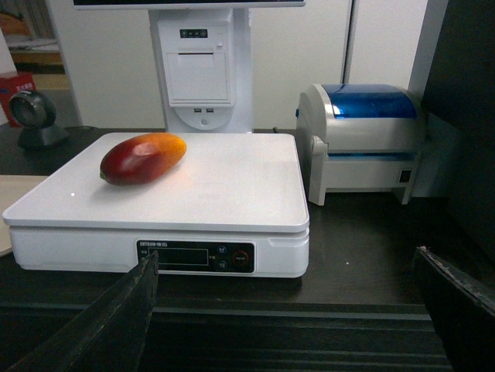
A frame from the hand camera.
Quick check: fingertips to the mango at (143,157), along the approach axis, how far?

27.1 centimeters.

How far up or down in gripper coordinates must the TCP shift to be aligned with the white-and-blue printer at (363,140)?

Down: 9.6 centimeters.

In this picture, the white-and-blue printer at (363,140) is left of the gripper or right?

Right.

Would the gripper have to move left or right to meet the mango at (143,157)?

Left.

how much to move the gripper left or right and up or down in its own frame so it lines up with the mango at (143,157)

Left: 14.6 centimeters / down: 8.2 centimeters.

